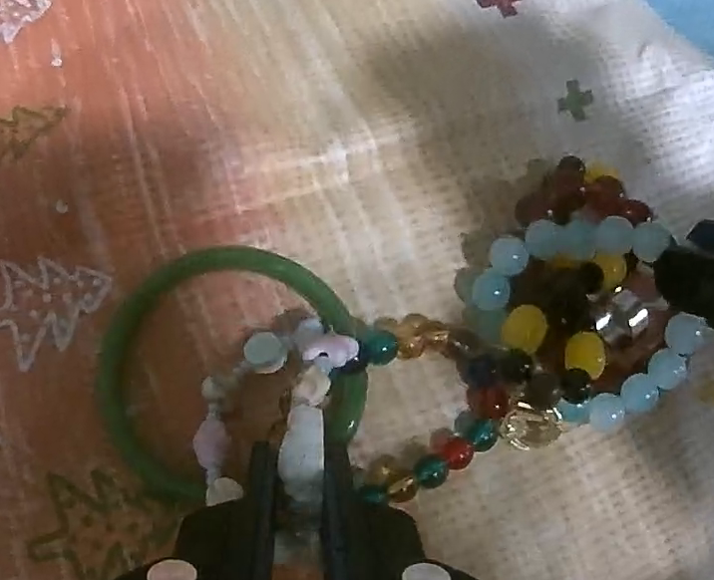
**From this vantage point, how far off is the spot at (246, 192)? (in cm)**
18.2

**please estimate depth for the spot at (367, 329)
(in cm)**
17.2

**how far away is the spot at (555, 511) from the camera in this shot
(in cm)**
15.9

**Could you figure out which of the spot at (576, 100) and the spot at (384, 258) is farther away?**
spot at (576, 100)

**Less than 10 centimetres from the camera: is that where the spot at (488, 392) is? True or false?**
false

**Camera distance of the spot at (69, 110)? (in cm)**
18.4

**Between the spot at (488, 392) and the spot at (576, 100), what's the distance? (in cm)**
11.6

